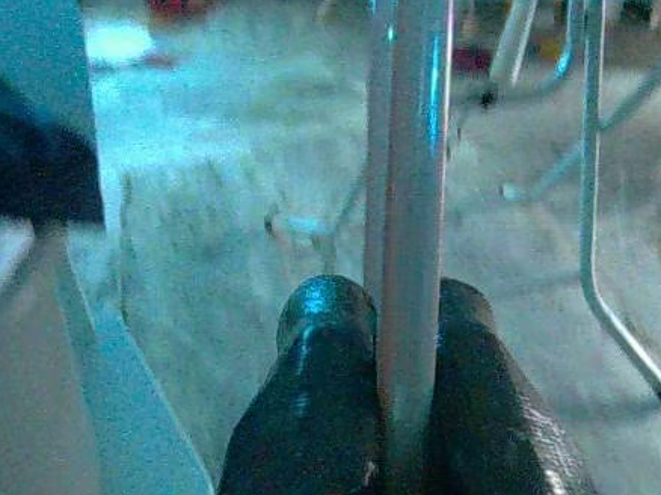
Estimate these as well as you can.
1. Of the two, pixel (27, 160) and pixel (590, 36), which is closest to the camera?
Pixel (27, 160)
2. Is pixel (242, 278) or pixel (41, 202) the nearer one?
Pixel (41, 202)
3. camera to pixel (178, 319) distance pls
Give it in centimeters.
Roughly 105.9 cm
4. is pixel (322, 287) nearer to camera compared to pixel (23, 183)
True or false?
True
